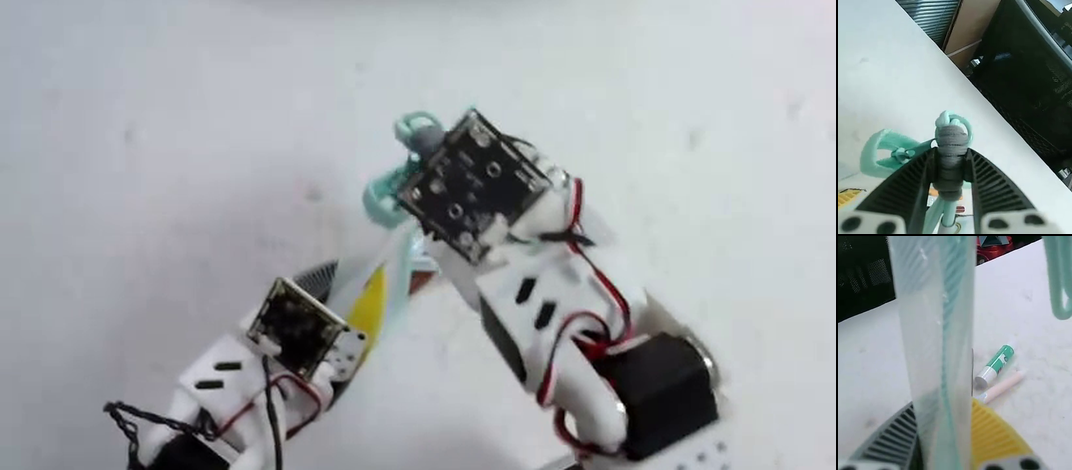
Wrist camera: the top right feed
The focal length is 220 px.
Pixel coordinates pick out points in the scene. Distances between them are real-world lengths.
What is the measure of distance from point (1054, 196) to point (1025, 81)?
1.004 feet

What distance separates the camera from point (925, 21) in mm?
1073

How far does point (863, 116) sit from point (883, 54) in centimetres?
17.0

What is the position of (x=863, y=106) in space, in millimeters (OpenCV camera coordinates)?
(-162, -19, 394)

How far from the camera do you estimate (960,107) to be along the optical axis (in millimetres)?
495

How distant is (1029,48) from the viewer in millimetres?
527

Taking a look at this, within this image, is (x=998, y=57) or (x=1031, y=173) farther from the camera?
(x=998, y=57)

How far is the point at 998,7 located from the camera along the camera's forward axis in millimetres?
1379

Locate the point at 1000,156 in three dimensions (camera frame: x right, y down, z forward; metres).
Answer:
(0.096, 0.084, 0.466)

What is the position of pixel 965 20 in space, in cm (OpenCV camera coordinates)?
(5.4, -52.2, 119.4)

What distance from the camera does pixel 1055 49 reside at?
1.489 feet

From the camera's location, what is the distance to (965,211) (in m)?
0.365

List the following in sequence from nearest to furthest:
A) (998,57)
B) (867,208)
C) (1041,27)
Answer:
(867,208), (1041,27), (998,57)

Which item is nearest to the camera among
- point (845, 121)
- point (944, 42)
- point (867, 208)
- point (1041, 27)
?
point (867, 208)

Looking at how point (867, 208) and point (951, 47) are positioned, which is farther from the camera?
point (951, 47)

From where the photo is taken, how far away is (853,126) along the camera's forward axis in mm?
366

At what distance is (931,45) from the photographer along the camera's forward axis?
0.572m

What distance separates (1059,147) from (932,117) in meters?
0.431

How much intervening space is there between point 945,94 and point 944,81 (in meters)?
0.041

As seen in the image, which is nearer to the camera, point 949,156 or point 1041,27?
point 949,156

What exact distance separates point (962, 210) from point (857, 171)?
17.7 cm

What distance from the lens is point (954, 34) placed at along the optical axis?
1.209 metres

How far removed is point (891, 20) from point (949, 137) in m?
0.520
